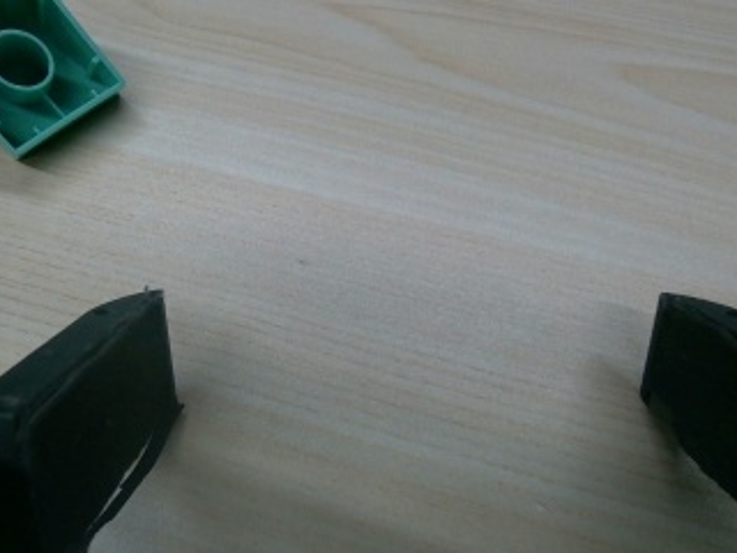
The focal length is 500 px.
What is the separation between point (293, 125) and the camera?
0.426ft

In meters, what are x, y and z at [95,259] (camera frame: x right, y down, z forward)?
(-0.061, -0.004, 0.111)

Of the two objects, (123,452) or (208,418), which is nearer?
(123,452)

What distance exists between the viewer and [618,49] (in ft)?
0.47

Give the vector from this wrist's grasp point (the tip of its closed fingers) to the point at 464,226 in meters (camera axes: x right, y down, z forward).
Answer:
(0.014, -0.018, 0.003)

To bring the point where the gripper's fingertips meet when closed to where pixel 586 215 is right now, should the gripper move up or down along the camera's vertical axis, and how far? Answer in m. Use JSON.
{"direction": "up", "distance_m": 0.021}

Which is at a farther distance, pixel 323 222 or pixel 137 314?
pixel 323 222

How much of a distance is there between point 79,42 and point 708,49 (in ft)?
0.56

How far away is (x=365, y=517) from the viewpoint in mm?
88

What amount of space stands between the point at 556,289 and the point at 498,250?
15mm

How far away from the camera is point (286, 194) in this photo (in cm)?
12.0

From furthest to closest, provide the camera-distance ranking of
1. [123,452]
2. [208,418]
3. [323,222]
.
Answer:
[323,222] → [208,418] → [123,452]

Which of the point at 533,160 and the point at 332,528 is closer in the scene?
the point at 332,528

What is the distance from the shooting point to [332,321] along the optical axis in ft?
0.34

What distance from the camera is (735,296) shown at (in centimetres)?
10.8

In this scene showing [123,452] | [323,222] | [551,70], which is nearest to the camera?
[123,452]

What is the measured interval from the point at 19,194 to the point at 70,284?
0.03 m

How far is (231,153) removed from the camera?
126 mm

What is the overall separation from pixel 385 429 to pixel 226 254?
0.05m

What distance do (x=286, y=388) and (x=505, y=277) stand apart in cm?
5.2

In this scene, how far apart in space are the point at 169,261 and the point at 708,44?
0.529 ft

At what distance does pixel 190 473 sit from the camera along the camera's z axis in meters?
0.09

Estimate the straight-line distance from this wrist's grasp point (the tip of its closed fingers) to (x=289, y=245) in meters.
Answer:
0.03

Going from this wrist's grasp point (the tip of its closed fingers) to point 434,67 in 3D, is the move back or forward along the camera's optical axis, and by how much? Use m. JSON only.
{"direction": "forward", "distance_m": 0.028}

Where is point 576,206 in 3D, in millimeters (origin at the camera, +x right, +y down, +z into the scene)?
(49, -17, 119)

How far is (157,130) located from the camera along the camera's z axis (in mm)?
129

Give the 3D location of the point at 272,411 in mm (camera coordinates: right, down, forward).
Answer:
(-18, 26, 96)
